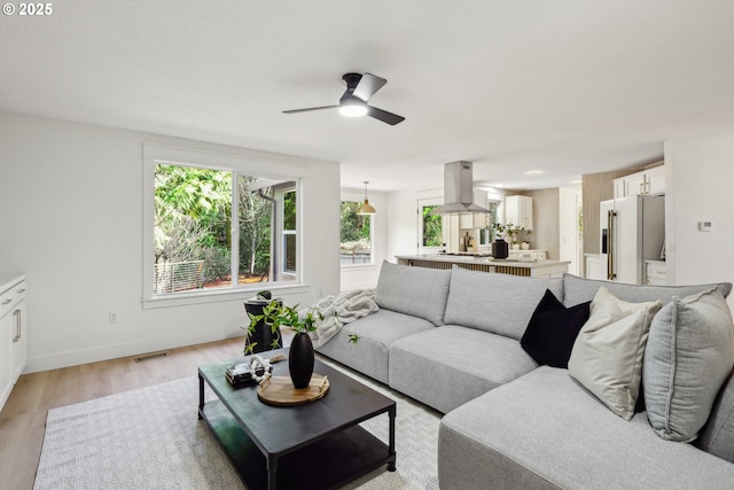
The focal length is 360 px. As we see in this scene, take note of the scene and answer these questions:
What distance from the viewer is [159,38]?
205 centimetres

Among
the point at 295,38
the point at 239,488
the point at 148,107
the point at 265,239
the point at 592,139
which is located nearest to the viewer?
the point at 239,488

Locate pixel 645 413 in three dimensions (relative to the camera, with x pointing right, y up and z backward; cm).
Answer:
(118, -72, -152)

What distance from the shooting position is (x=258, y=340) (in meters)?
3.46

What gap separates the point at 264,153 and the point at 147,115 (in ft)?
5.27

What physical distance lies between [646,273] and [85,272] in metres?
6.57

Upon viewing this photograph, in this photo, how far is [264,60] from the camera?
2.31m

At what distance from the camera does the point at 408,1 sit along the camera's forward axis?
68.9 inches

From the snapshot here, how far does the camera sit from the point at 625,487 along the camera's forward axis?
43.8 inches

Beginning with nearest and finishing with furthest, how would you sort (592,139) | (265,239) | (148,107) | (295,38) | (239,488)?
(239,488)
(295,38)
(148,107)
(592,139)
(265,239)

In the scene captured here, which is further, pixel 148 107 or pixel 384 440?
pixel 148 107

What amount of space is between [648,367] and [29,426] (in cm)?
351

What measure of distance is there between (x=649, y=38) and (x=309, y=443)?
9.20ft

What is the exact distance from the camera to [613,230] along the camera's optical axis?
4992mm

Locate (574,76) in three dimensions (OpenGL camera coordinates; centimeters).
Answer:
(148, 121, -255)

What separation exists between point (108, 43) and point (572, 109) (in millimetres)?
3549

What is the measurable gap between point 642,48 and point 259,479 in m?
3.19

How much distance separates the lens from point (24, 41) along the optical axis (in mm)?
2062

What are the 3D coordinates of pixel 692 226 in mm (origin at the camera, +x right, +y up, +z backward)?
(3795, 214, -4172)

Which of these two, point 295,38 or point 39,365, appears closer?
point 295,38

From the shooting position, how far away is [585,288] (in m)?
2.26

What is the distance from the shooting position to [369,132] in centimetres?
394

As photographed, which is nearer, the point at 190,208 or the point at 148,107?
the point at 148,107
